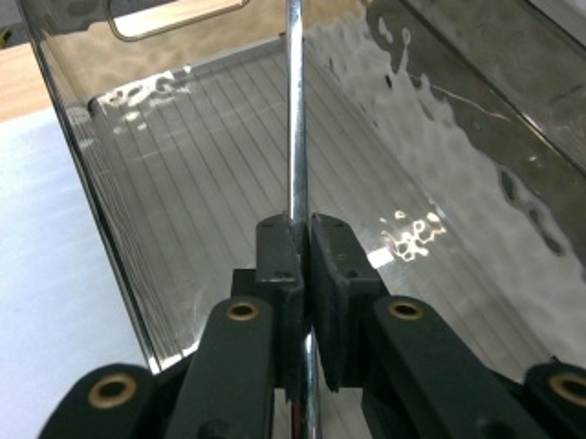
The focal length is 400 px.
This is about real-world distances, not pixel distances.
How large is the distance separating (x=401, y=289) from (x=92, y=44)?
21.2 cm

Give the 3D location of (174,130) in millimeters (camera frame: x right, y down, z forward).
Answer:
(-70, -52, 230)

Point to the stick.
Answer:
[297, 110]

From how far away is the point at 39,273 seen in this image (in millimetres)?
185

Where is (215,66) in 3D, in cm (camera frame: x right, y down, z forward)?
(-5.1, -10.0, 25.6)

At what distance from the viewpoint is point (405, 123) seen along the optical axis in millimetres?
212

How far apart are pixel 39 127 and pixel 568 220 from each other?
269mm

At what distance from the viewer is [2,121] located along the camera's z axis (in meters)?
0.247

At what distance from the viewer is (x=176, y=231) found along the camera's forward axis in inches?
7.89

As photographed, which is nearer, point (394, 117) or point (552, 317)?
point (552, 317)

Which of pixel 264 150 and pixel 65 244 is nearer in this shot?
pixel 65 244

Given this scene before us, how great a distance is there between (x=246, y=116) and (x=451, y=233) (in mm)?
133

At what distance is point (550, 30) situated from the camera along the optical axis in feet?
0.583

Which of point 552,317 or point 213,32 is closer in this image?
point 552,317

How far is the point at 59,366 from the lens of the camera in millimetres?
166

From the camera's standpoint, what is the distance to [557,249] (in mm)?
162

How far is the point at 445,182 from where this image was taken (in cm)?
20.3

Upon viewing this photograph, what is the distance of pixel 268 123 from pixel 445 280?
0.428 feet
